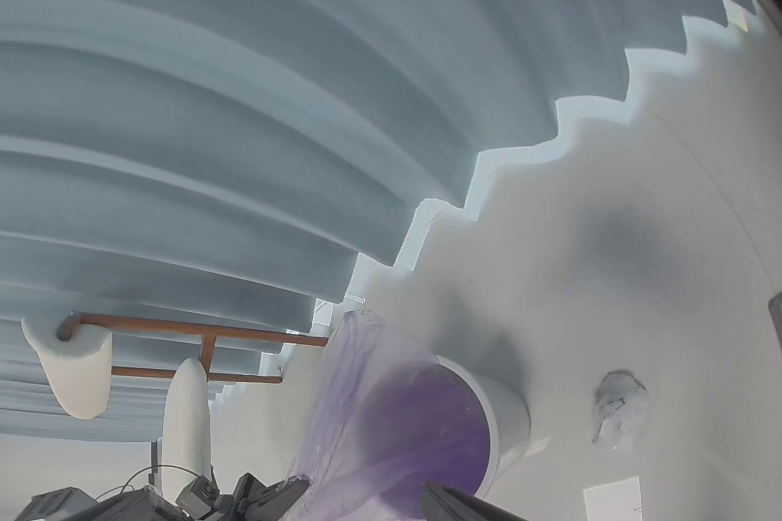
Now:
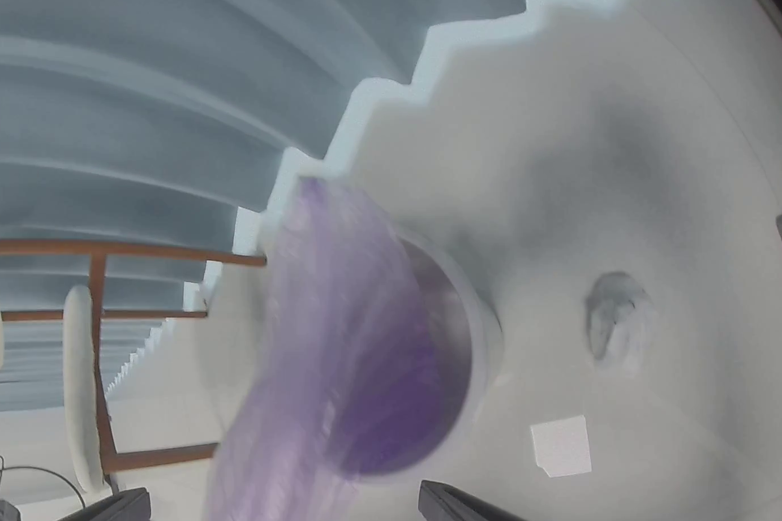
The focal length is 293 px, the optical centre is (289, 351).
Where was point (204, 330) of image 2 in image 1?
[277, 392]
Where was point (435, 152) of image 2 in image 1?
[481, 266]
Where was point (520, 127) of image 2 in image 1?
[548, 247]
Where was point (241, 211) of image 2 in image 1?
[319, 302]
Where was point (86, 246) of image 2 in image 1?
[198, 328]
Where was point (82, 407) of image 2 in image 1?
[194, 458]
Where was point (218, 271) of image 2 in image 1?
[294, 344]
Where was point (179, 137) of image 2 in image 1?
[277, 246]
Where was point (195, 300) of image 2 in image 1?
[270, 366]
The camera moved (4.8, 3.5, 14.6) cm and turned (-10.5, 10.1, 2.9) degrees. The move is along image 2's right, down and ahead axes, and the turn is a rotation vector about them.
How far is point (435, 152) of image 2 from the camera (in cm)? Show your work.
In image 1: (481, 266)
Lens distortion: too large to triangulate
Depth ≈ 38.3 cm
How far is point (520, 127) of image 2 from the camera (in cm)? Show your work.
In image 1: (548, 247)
Lens distortion: too large to triangulate
Depth ≈ 28.1 cm
